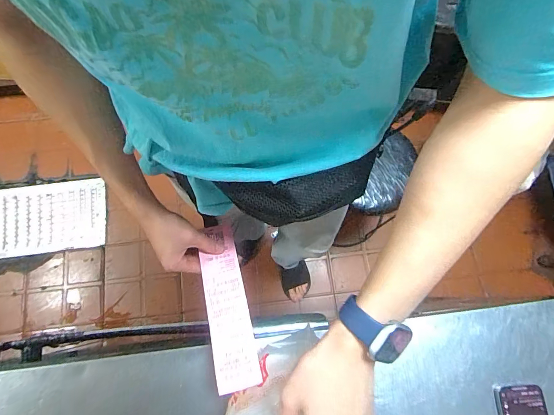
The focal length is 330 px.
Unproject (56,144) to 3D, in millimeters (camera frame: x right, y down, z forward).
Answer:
(-947, -270, 1400)

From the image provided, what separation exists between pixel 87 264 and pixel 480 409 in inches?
51.75

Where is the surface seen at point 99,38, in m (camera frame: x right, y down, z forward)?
(-0.109, -0.104, 0.200)

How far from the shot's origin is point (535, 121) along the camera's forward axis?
0.223 metres

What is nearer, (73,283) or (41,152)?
(73,283)

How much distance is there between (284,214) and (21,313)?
1278 millimetres

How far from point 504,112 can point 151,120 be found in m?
0.286

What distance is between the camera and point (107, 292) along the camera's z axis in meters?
1.232

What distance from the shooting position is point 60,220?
52.65 inches

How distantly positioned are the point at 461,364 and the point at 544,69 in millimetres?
464

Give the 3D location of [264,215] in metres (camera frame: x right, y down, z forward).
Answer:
(-0.016, 0.011, 0.423)

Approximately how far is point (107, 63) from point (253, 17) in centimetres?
10.4

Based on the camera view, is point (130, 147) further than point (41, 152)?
No

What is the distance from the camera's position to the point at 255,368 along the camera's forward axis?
0.401 metres

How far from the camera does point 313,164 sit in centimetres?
34.3

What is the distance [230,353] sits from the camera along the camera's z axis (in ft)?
1.368

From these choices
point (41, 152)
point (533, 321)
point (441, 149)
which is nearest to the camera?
point (441, 149)

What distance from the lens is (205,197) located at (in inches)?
16.40

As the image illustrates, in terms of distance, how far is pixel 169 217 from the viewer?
0.449 meters

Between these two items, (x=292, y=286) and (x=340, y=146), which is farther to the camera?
(x=292, y=286)

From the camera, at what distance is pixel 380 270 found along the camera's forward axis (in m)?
0.281

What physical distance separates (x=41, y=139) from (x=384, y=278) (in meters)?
1.600

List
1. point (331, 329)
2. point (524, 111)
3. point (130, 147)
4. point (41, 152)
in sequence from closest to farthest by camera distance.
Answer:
point (524, 111), point (331, 329), point (130, 147), point (41, 152)
